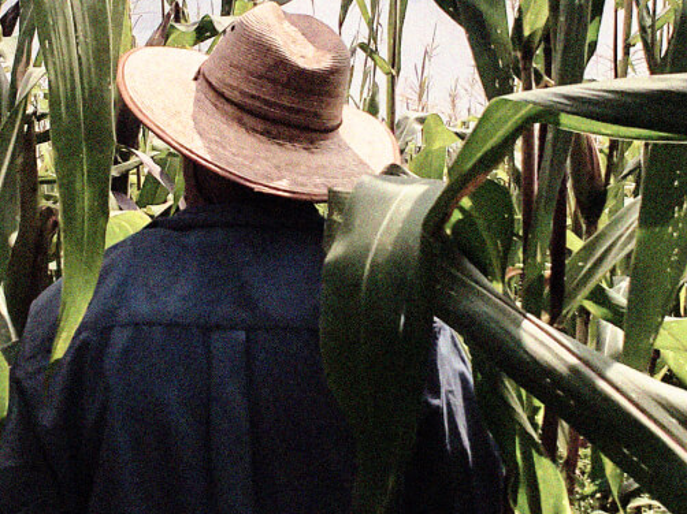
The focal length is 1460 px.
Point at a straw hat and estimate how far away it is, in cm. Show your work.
Pixel: (262, 105)
Edge pixels: (118, 63), (396, 146)
Size in the image = sqrt((396 - 118)^2 + (146 - 63)^2) = 290 px
True size: about 34.5 cm
Distance from the camera = focal length * true size / size in the image = 1460 * 34.5 / 290 = 173.7 cm
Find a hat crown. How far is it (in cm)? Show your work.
Pixel: (282, 70)
Edge pixels: (216, 44), (346, 93)
Size in the image = sqrt((346 - 216)^2 + (93 - 44)^2) = 139 px
True size: about 16.5 cm
Distance from the camera = focal length * true size / size in the image = 1460 * 16.5 / 139 = 173.3 cm
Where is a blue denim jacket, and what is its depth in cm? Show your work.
Pixel: (212, 439)
Edge pixels: (2, 450), (487, 435)
Size in the image = sqrt((487 - 2)^2 + (450 - 435)^2) = 485 px
True size: about 55.0 cm
Distance from the camera = focal length * true size / size in the image = 1460 * 55.0 / 485 = 165.6 cm
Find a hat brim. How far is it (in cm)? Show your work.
Pixel: (231, 136)
Edge pixels: (118, 82), (375, 172)
Size in the image = sqrt((375 - 118)^2 + (172 - 82)^2) = 272 px
True size: about 32.5 cm
Distance from the camera = focal length * true size / size in the image = 1460 * 32.5 / 272 = 174.4 cm
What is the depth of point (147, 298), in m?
1.66
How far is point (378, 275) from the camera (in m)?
1.12
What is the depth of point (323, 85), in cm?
173.8
